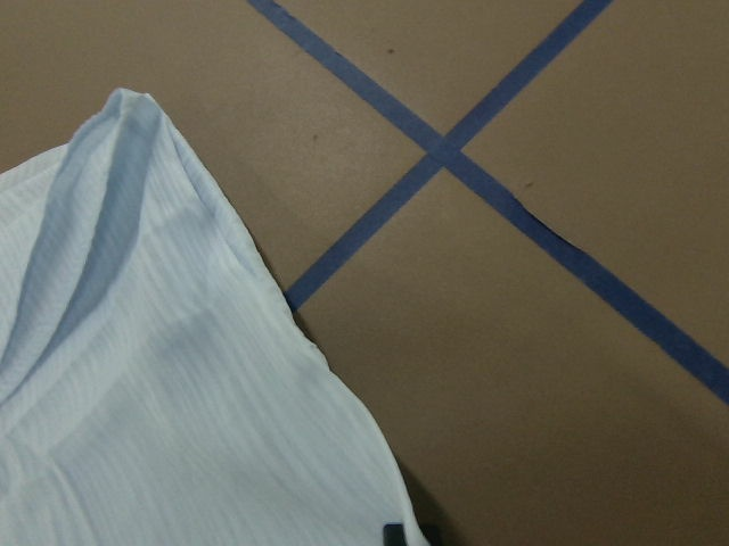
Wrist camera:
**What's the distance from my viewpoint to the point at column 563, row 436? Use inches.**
It's roughly 7.4 in from the lens.

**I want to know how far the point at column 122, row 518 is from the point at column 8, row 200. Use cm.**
About 18.2 cm apart.

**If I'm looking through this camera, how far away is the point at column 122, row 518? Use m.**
0.217 m or so.

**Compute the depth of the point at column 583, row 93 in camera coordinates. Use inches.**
It's about 8.7 in away.

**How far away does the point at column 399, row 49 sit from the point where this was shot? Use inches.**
I'd say 9.9 in.

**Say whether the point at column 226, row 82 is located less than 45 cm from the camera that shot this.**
Yes

